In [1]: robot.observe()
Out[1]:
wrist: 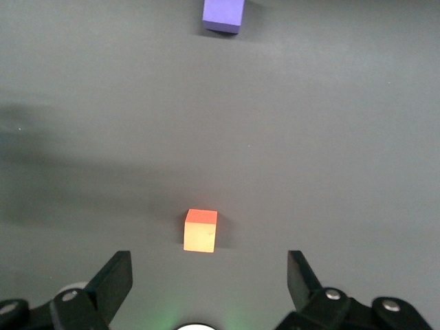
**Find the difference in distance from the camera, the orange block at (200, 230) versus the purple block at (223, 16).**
10 centimetres.

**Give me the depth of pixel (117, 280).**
13 centimetres.

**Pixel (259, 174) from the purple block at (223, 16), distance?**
29 centimetres.

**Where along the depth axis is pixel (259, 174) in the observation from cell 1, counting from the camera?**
54 centimetres.

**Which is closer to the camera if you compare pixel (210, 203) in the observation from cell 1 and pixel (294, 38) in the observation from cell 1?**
Pixel (294, 38) in the observation from cell 1.

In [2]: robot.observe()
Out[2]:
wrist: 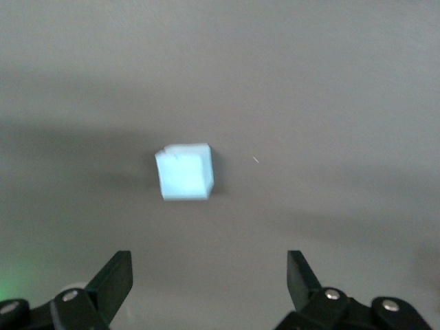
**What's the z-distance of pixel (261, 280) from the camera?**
45 centimetres.

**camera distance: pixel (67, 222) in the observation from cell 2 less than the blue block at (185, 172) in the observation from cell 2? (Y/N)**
N.

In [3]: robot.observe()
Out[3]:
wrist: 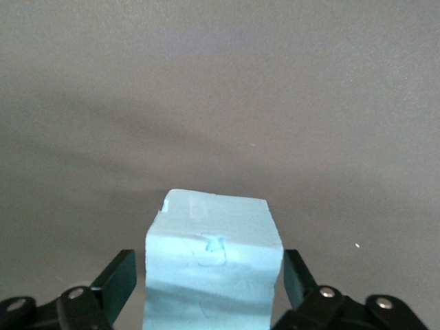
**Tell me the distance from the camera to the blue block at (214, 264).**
12 centimetres.

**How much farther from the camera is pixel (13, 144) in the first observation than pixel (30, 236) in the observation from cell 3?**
36 centimetres.

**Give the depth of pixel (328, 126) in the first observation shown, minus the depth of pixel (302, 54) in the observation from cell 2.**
18 centimetres.

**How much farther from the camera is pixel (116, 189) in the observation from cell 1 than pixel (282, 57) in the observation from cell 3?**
41 centimetres.

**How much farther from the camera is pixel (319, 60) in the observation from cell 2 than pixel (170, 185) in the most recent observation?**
18 centimetres.

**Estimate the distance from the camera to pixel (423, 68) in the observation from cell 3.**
15 centimetres.

